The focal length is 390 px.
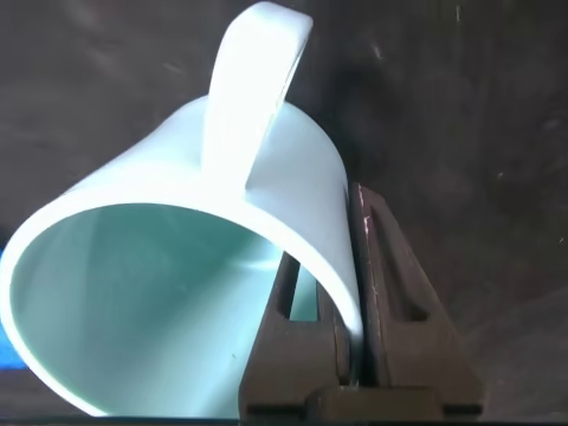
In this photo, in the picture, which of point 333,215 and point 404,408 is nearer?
point 404,408

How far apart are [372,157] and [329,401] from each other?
0.124 meters

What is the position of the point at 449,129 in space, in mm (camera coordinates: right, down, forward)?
(70, -35, 159)

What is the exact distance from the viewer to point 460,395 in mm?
65

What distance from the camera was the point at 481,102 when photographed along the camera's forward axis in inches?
6.01

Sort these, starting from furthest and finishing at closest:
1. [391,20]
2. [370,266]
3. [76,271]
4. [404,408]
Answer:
[391,20]
[76,271]
[370,266]
[404,408]

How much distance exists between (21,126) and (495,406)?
29.8 centimetres

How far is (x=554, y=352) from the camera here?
20.7 centimetres

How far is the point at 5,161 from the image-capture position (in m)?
0.182

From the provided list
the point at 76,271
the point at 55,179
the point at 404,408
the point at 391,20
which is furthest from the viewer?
the point at 55,179

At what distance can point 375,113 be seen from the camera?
0.520 feet

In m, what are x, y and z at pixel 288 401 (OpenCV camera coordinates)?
(0.001, 0.033, 0.068)

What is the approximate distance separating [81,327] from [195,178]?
0.214 feet

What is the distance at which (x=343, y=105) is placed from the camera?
15.9cm

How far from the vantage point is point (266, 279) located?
0.534 feet

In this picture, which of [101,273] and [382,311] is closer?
[382,311]

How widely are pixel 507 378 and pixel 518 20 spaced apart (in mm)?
195

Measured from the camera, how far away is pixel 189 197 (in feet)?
0.233

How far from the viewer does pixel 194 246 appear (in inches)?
5.99

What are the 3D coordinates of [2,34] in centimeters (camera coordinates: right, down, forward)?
(-10.9, -6.9, 15.7)

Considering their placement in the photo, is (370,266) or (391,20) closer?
(370,266)

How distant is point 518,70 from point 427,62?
0.037m

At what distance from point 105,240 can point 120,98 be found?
0.243 ft
